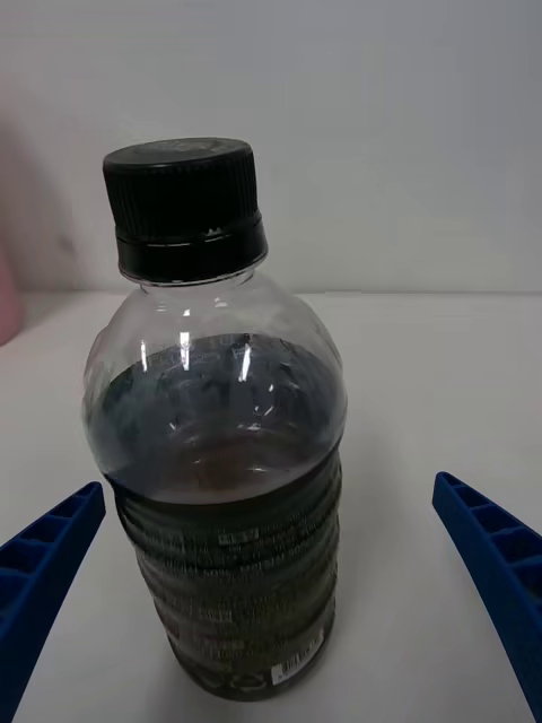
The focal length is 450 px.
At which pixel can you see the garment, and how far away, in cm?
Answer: not in this picture
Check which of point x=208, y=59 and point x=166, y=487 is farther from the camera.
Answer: point x=208, y=59
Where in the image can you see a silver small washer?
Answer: not visible
